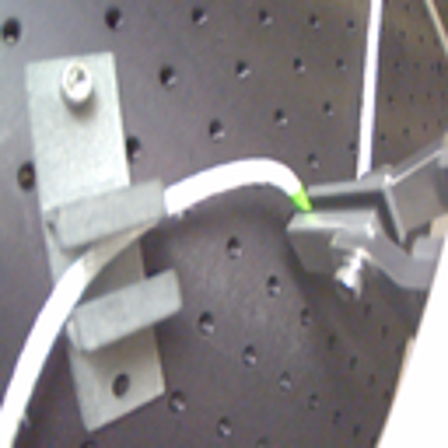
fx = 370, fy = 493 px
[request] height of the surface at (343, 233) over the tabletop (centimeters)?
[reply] It's 4.7 cm up.
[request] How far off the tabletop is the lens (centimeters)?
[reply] It's 11.3 cm up.
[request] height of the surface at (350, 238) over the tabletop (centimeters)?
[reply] Its height is 5.0 cm.
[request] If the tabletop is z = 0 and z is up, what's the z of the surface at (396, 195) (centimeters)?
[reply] Its height is 5.8 cm.
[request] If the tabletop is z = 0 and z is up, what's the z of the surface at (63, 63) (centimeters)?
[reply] Its height is 0.0 cm.
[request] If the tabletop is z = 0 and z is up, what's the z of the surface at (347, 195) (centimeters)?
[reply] Its height is 3.9 cm.
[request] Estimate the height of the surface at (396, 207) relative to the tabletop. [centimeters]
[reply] It's 5.7 cm up.
